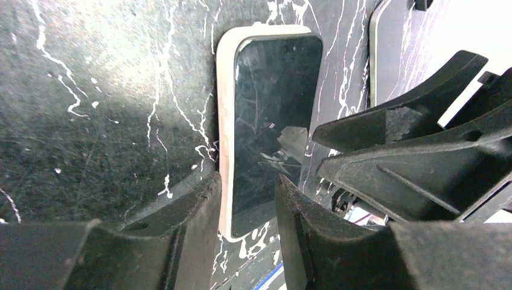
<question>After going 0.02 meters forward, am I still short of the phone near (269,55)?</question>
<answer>Yes.</answer>
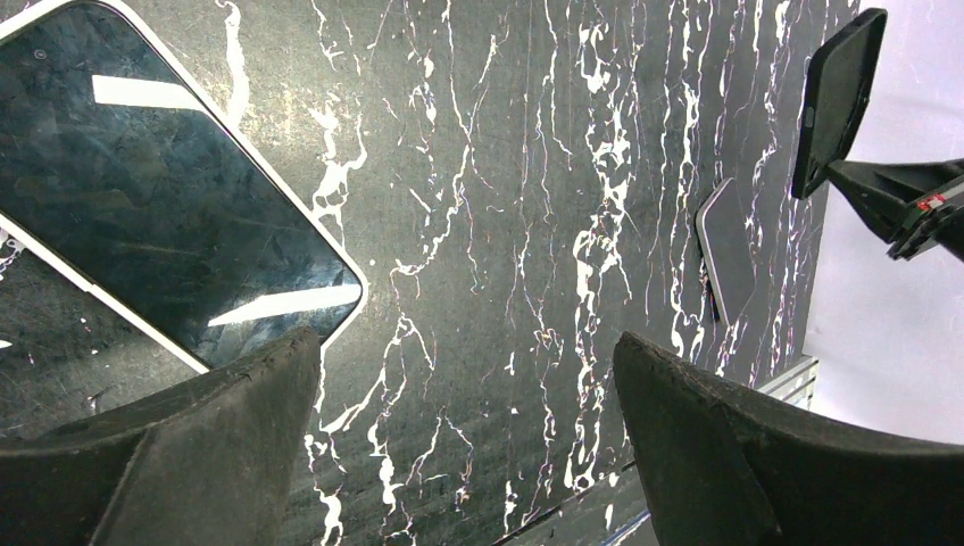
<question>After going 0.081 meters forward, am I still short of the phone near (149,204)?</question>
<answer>No.</answer>
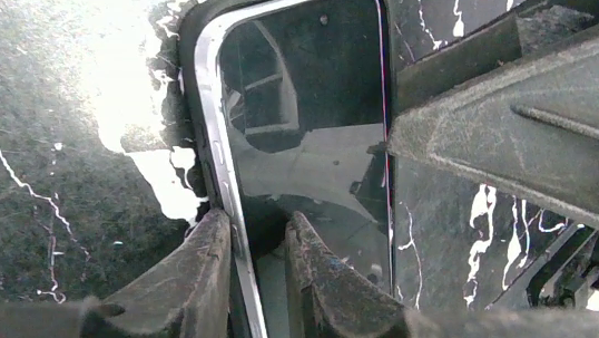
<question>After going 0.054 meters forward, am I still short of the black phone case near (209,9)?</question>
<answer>No.</answer>
